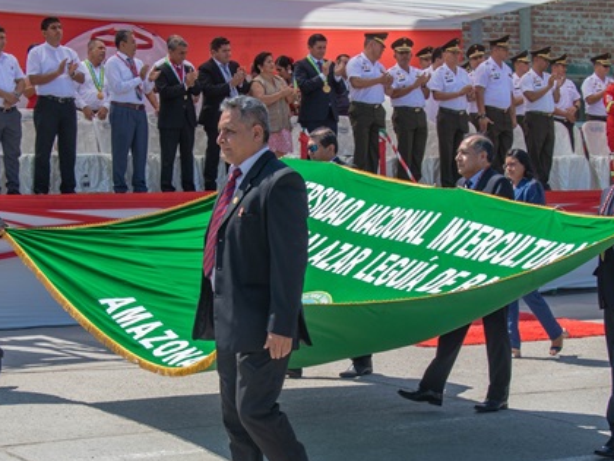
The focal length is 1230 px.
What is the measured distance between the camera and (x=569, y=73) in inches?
959

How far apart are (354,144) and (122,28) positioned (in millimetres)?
4323

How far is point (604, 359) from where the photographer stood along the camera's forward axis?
420 inches

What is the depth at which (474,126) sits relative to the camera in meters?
16.3

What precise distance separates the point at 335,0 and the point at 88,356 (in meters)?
8.86

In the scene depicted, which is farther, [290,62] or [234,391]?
[290,62]

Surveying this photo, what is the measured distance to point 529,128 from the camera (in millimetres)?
16873

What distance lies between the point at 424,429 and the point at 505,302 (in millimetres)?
1100

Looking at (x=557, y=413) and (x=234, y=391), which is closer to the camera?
(x=234, y=391)

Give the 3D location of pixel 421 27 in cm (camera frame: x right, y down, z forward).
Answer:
(185, -328, 1987)

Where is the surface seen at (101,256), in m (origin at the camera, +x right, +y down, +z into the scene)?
(-1.50, 0.19, 8.98)

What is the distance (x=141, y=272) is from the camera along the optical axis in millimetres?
8776

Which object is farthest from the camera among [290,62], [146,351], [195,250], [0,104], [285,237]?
[290,62]

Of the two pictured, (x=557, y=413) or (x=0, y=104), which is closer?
(x=557, y=413)

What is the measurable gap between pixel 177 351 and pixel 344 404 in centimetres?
163

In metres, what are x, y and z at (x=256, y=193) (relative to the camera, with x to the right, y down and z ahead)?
(-0.22, -0.16, 5.32)

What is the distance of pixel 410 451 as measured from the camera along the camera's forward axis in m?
7.13

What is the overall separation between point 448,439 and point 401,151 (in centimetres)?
823

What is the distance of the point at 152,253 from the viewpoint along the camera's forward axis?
29.7 ft

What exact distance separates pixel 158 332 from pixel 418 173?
824cm

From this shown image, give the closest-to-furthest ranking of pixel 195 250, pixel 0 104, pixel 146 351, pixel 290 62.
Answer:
1. pixel 146 351
2. pixel 195 250
3. pixel 0 104
4. pixel 290 62

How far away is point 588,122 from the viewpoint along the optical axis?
59.7ft

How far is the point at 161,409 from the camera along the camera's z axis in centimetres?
830
